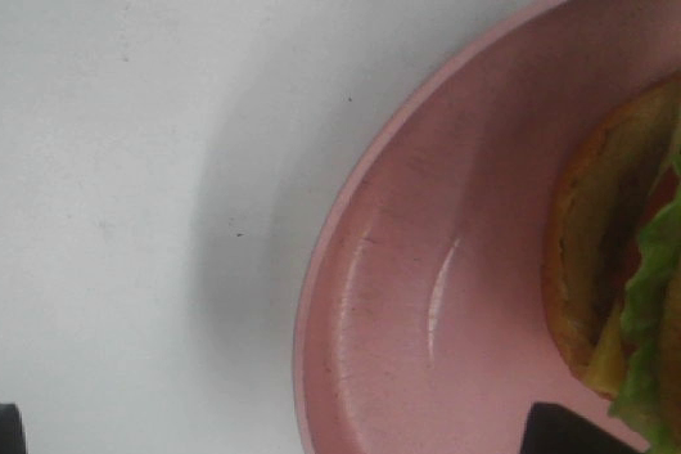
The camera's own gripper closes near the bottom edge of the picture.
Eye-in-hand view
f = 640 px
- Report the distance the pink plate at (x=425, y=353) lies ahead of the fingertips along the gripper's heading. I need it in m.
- To be level with the pink plate, the gripper must still advance 0.083 m.
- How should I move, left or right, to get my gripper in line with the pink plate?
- To reach the pink plate, the hand has to go right.
